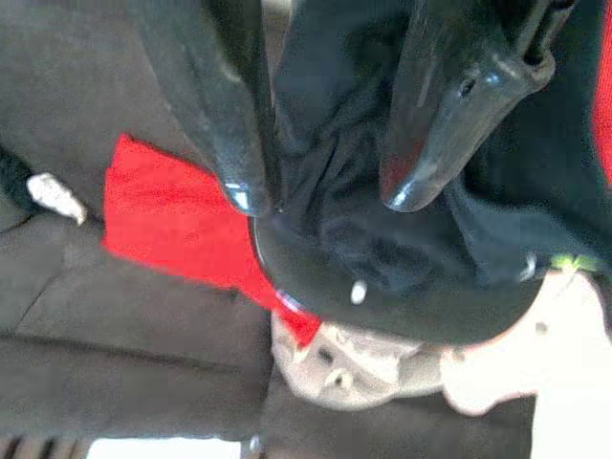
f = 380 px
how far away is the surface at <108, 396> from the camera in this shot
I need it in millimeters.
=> Looks like 942 millimetres.
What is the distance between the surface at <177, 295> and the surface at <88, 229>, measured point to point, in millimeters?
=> That's roughly 268 millimetres.
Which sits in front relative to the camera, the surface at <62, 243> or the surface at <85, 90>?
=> Pretty sure it's the surface at <85, 90>.
